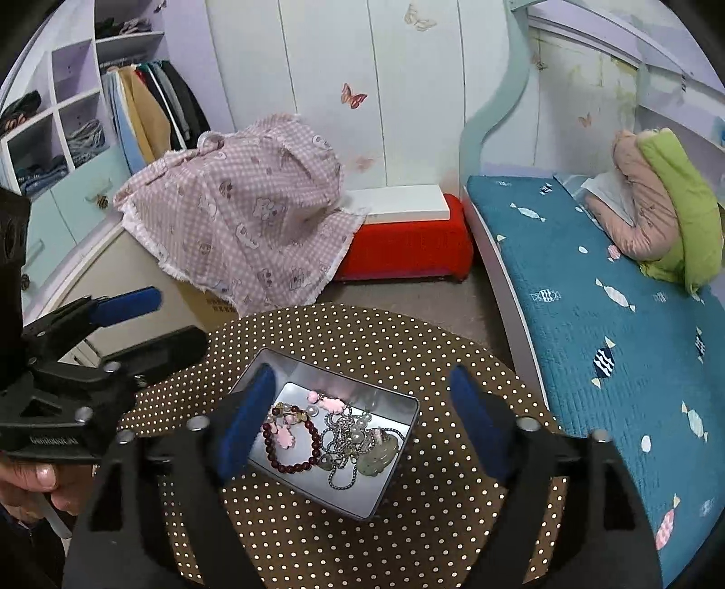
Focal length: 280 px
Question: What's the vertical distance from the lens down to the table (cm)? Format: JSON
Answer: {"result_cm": 24.6}

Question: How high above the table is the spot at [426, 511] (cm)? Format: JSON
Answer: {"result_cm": 0.0}

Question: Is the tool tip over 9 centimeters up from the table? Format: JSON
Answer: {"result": true}

